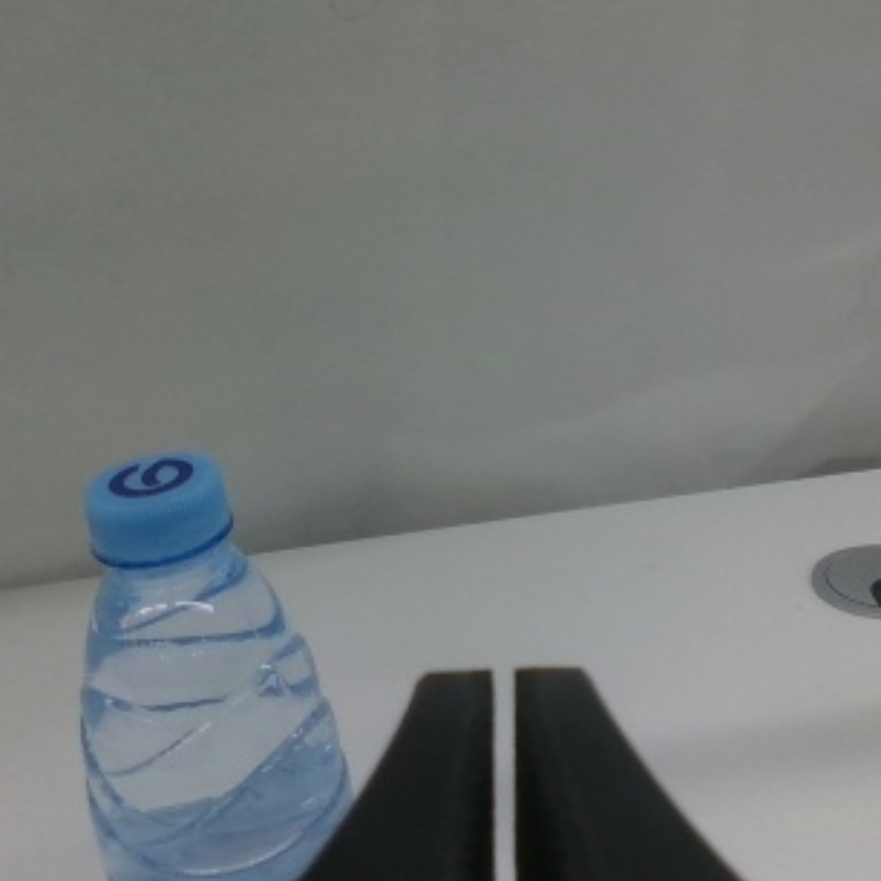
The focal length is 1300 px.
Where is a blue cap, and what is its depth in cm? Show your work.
Pixel: (159, 516)
Endpoints: (90, 523), (226, 495)
Size in the image = √((226 − 90)² + (523 − 495)²) = 139 px
Actual size ≈ 2.9 cm
Depth = focal length × actual size / size in the image = 1300 × 2.9 / 139 = 27.1 cm
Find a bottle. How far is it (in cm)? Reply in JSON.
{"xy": [217, 767], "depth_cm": 28.8}
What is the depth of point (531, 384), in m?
0.618
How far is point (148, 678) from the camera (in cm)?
28.4
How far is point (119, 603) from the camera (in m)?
0.286
